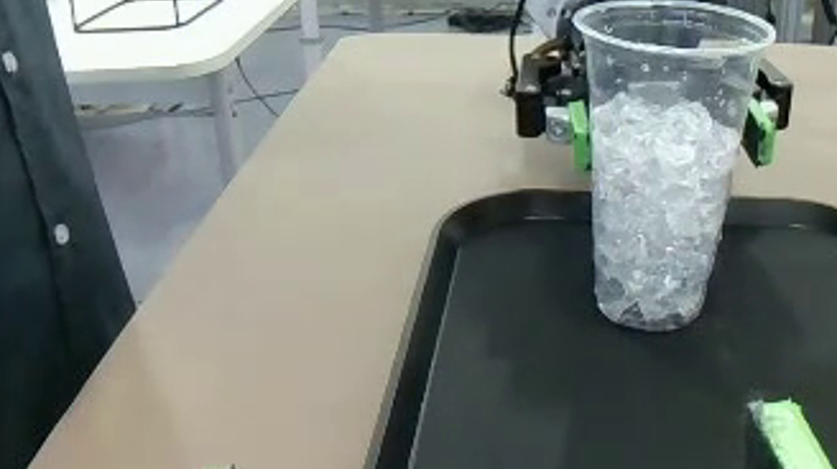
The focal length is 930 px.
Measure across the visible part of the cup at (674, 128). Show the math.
Actual span: about 16.2 cm
Edge pixels: (674, 1), (674, 330)
Apparent span = 330 - 1 = 329 px
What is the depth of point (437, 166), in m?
0.627
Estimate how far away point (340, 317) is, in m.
0.467
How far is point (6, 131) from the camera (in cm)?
42.4
